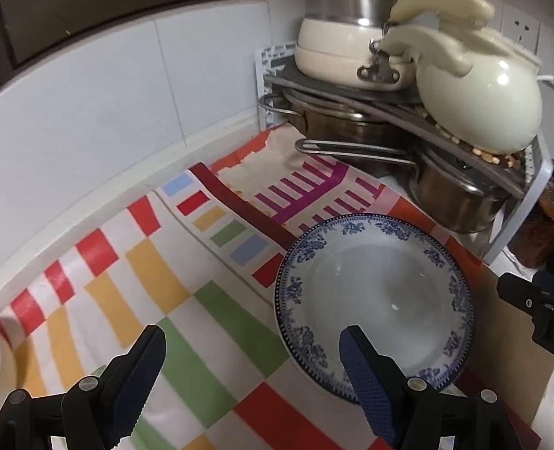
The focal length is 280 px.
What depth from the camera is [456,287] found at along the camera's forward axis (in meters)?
0.252

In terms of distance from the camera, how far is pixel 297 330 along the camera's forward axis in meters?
0.228

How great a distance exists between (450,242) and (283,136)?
11.02 inches

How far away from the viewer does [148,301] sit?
0.258m

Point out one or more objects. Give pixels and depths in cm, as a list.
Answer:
- multicoloured checked tablecloth (175, 292): 26.6 cm

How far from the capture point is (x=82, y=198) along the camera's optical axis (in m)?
0.293

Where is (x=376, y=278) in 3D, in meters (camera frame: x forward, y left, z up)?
(0.274, -0.106, -0.054)

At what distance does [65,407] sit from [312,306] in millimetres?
228

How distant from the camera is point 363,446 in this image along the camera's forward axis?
163mm

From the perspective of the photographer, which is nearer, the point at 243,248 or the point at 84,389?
the point at 84,389

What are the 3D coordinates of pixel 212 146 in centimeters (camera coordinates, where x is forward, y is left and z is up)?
(39.6, 9.4, 12.0)

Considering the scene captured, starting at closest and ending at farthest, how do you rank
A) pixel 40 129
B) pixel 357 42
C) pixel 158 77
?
pixel 40 129 → pixel 357 42 → pixel 158 77

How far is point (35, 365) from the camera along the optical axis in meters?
0.192

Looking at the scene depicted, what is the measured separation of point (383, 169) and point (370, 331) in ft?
0.793

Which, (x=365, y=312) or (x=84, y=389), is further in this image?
(x=365, y=312)

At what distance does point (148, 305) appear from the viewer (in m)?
0.255

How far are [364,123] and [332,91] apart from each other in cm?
5.5

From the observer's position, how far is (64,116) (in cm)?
22.4
